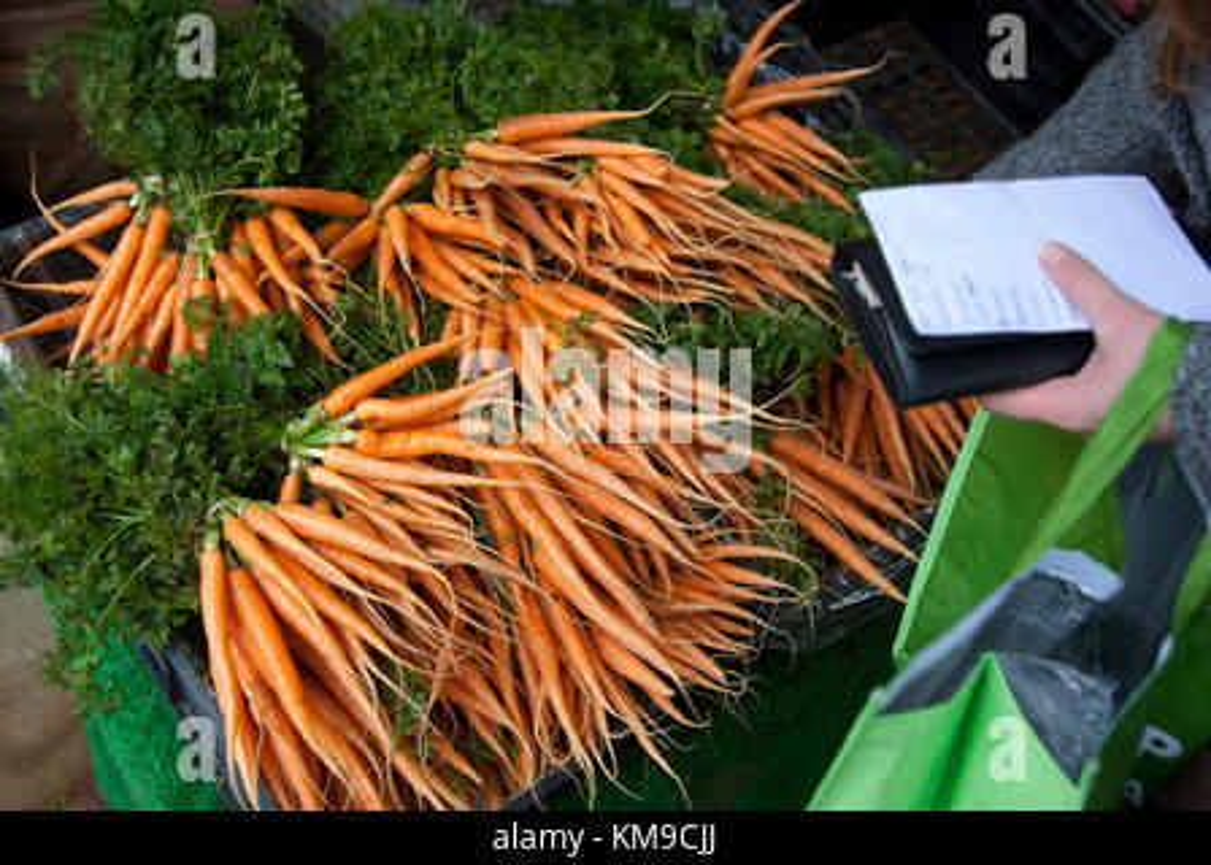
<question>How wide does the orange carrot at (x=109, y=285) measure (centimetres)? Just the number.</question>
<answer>1.8</answer>
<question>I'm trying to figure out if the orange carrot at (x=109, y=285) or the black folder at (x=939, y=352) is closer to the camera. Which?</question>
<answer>black folder</answer>
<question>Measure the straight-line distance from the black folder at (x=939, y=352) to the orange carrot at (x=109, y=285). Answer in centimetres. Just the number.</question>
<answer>66.1</answer>
